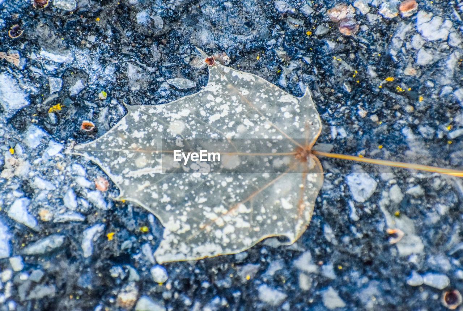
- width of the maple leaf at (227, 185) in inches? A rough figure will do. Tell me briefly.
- My estimate is 3 inches.
